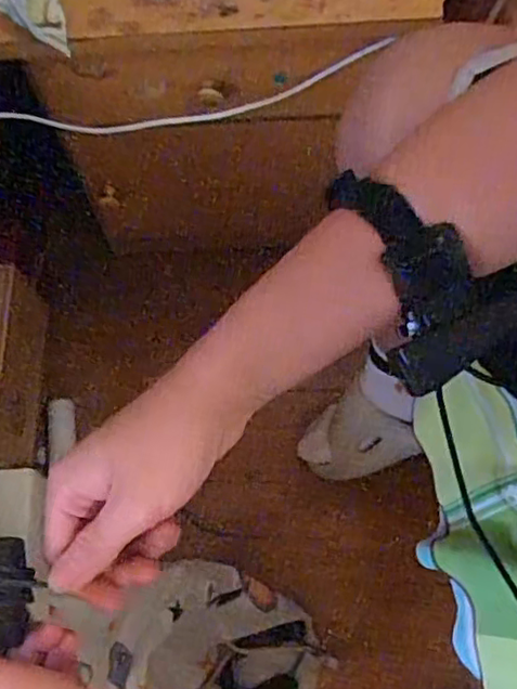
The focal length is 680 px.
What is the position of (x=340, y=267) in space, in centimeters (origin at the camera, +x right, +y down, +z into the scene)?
(3.9, -3.6, 33.0)

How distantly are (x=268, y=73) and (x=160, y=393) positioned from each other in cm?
41.1

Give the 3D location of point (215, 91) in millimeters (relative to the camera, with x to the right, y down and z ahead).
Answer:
(-42, -238, 657)

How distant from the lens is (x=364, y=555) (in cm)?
86.8

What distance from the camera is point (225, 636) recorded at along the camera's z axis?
789 mm

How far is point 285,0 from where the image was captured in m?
0.58

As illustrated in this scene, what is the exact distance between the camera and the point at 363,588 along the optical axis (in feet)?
2.83

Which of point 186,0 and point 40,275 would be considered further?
point 40,275

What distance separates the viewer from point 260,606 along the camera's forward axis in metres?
0.82

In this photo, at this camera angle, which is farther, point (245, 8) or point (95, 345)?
point (95, 345)

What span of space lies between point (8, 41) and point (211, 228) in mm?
352

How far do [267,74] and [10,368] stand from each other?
0.49 m

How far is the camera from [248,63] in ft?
2.04

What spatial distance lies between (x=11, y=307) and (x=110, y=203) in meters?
0.19

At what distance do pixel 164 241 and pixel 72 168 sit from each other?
15.4cm

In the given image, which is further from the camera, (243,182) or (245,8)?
(243,182)

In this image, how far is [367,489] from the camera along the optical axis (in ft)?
2.86

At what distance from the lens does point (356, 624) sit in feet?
2.79

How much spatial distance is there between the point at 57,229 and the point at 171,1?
1.052ft

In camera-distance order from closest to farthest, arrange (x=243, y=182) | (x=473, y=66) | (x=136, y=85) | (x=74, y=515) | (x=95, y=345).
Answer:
1. (x=74, y=515)
2. (x=473, y=66)
3. (x=136, y=85)
4. (x=243, y=182)
5. (x=95, y=345)

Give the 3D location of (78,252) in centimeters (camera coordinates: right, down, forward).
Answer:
(-22.7, -11.4, 84.8)

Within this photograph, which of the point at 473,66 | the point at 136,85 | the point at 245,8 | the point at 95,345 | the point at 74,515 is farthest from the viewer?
the point at 95,345

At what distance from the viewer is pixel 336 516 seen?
87.1 cm
